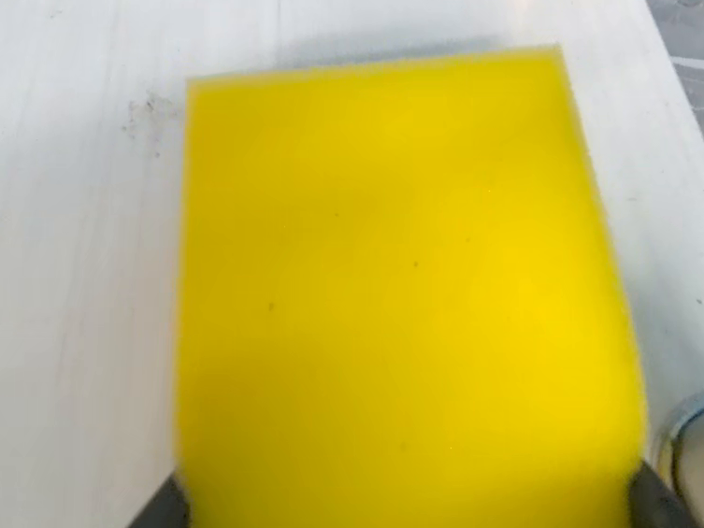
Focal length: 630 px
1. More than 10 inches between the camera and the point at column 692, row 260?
nope
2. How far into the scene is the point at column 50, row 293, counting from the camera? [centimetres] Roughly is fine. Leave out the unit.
14
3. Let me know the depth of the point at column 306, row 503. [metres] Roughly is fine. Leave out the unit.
0.09
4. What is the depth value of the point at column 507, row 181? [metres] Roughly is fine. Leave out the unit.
0.10
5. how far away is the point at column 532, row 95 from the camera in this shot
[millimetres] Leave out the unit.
110
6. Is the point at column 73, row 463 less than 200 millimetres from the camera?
yep
